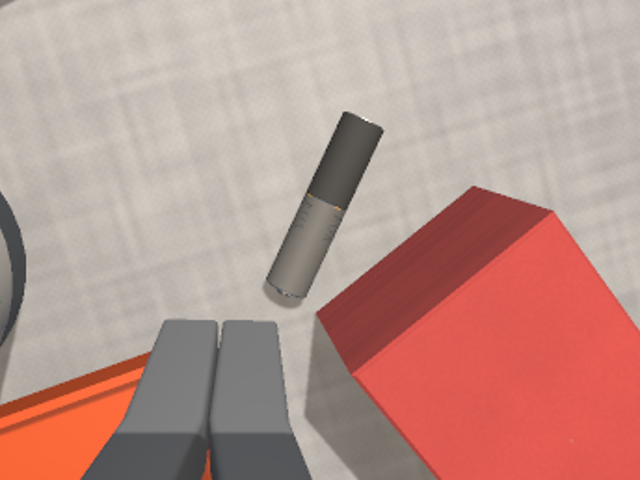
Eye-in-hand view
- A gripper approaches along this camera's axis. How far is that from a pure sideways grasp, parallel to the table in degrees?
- approximately 76°
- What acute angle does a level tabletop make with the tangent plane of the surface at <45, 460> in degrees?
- approximately 0°
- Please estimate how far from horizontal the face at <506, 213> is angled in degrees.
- approximately 90°
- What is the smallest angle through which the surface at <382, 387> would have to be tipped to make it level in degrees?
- approximately 1°
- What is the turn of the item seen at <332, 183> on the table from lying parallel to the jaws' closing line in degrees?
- approximately 66°
